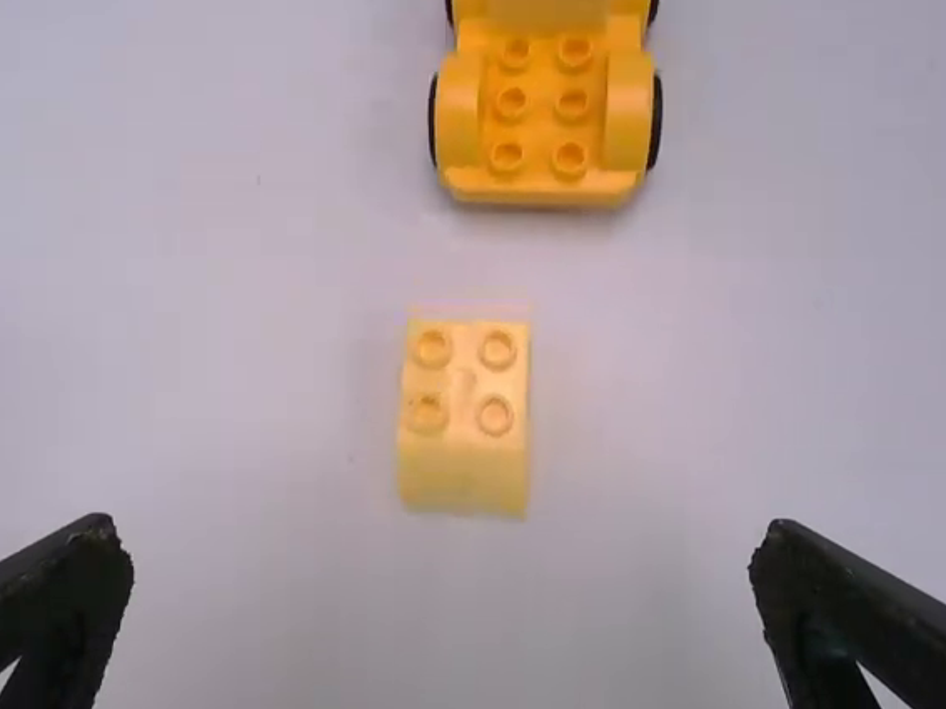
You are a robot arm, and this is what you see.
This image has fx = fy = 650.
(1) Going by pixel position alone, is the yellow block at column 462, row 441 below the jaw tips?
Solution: no
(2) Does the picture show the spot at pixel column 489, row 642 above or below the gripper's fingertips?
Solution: below
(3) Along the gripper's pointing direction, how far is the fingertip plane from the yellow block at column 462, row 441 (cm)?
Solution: 5.7 cm
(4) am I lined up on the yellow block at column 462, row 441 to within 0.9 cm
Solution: no
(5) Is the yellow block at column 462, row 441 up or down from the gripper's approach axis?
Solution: down
